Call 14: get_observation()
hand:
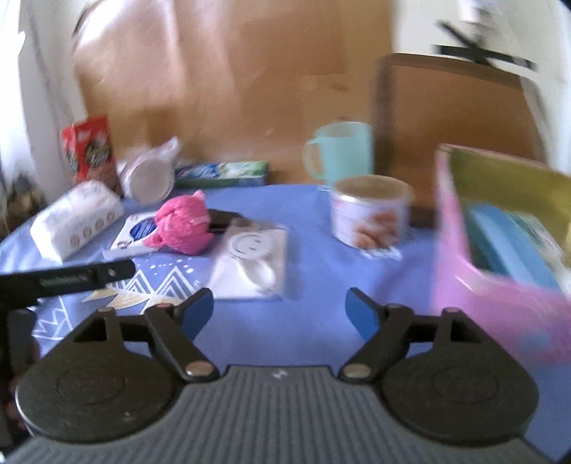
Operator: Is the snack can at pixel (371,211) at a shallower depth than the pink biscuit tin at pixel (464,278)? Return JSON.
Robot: {"result": false}
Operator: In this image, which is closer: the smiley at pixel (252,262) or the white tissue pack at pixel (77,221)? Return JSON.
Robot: {"result": "smiley"}
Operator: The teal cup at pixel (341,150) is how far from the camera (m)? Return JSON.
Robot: {"result_m": 0.36}
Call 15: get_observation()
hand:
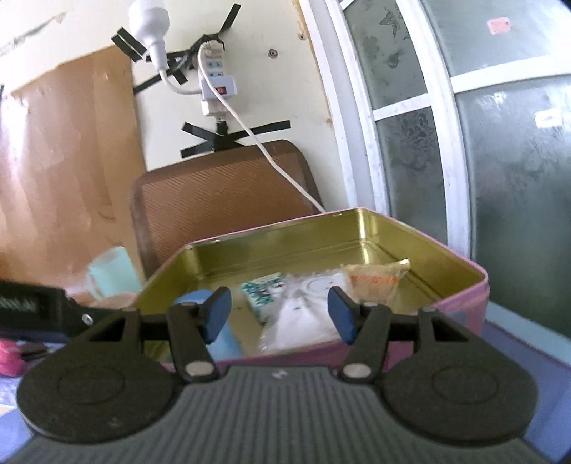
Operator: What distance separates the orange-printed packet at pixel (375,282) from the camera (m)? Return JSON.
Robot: {"result_m": 0.25}
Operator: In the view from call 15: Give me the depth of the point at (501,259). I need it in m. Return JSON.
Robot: {"result_m": 0.26}
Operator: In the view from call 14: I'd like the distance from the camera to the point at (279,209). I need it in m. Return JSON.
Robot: {"result_m": 0.36}
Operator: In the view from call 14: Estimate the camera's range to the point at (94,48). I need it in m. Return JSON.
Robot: {"result_m": 0.43}
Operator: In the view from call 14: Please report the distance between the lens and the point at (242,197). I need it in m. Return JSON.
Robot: {"result_m": 0.41}
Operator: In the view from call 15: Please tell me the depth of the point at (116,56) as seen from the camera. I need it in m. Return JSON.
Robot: {"result_m": 0.40}
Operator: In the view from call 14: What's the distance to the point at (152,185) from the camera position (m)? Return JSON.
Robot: {"result_m": 0.43}
